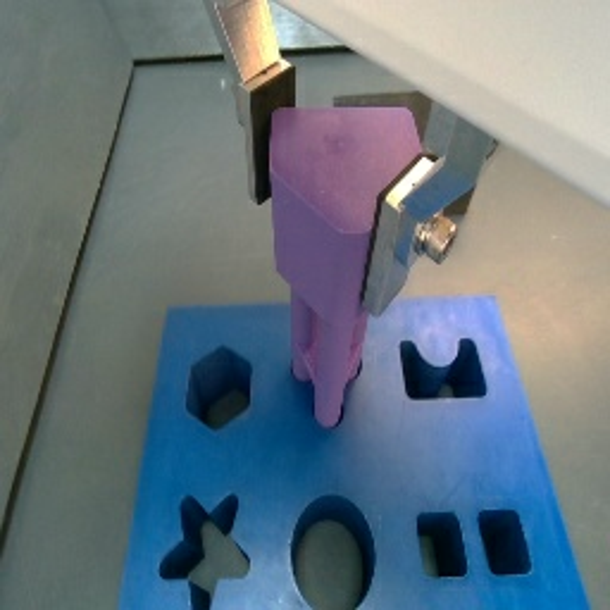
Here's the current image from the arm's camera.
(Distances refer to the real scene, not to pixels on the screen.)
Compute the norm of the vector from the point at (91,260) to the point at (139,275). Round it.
About 2 in, straight-line.
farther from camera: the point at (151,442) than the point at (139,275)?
No.
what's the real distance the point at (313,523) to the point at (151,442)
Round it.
I'd say 4 in.
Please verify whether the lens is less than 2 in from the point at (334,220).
No.
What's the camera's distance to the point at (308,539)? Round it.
Close to 9 in.
